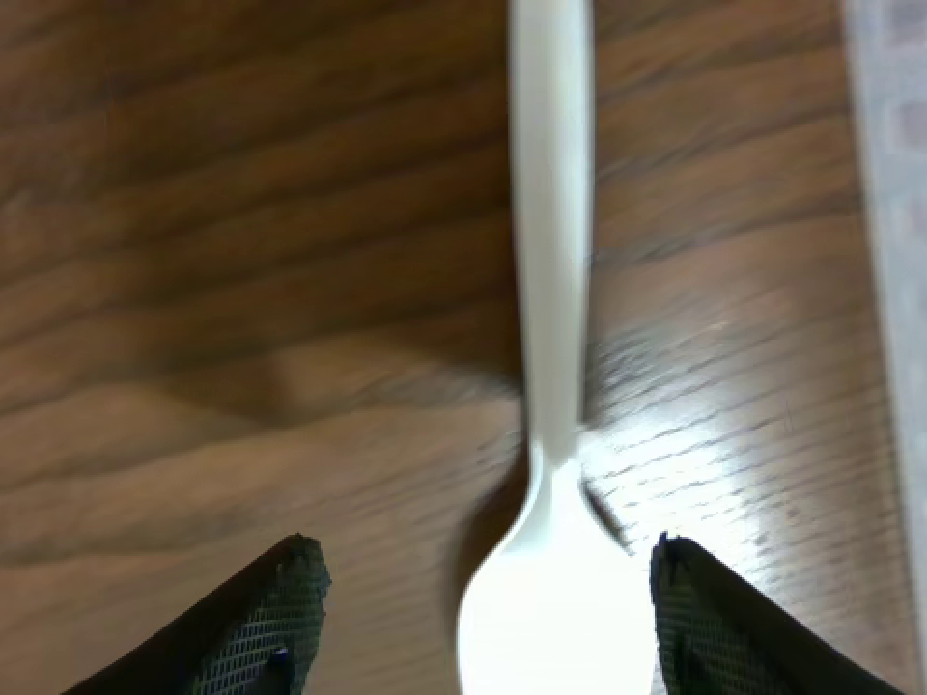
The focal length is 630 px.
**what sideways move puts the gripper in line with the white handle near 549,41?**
right 11 mm

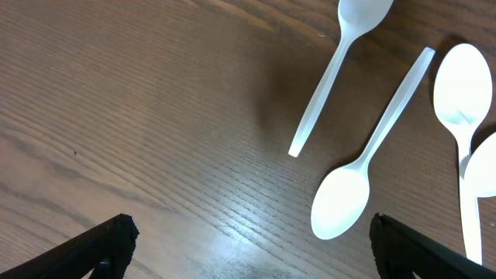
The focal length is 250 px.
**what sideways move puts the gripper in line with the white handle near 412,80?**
right 127 mm

